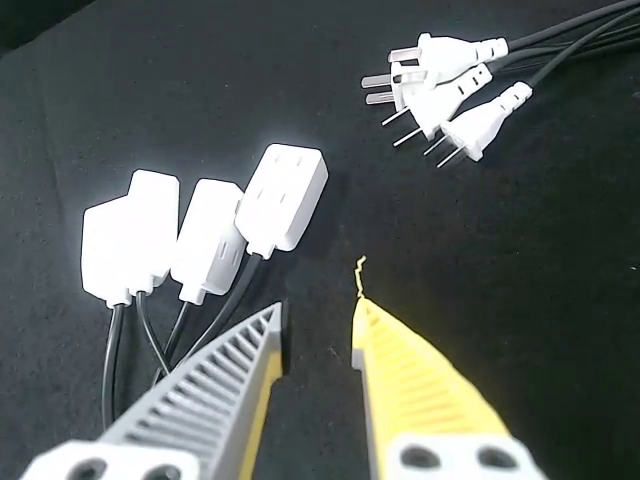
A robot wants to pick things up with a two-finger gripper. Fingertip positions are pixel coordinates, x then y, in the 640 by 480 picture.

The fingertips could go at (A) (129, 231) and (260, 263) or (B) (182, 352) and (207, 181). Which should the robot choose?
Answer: B

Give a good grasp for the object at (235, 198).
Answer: [[197, 176], [208, 321]]

